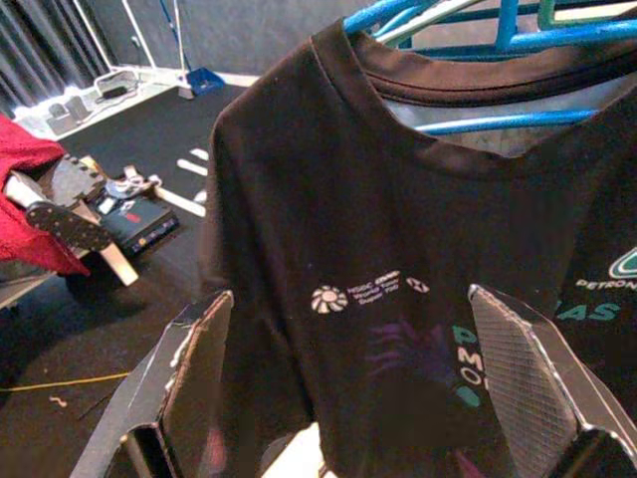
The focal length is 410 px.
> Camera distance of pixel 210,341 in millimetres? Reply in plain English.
The estimated depth of pixel 210,341 from the camera is 92mm.
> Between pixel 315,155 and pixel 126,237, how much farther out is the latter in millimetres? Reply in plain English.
The range offset of pixel 126,237 beyond pixel 315,155 is 1003mm.
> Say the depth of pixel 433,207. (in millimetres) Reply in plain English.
From the lens, pixel 433,207 is about 248mm away.
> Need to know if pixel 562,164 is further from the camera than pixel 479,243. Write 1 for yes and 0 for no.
0
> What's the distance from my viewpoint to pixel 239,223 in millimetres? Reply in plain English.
Pixel 239,223 sits 278mm from the camera.
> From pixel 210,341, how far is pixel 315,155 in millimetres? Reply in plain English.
As the crow flies, pixel 210,341 to pixel 315,155 is 176mm.
